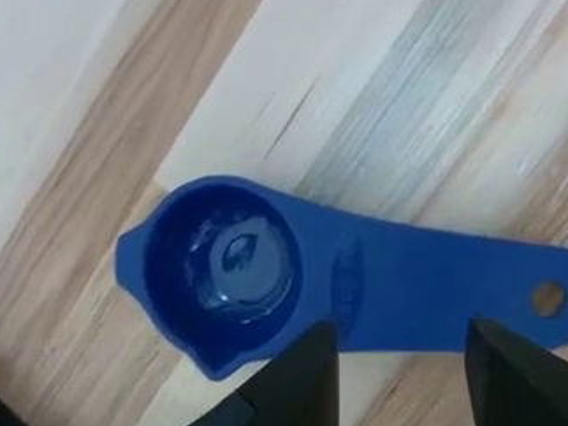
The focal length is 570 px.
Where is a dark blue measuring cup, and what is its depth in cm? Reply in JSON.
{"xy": [247, 263], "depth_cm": 17.8}
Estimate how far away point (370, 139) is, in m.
0.174
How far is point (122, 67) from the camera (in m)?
0.192
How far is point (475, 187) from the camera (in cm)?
16.7
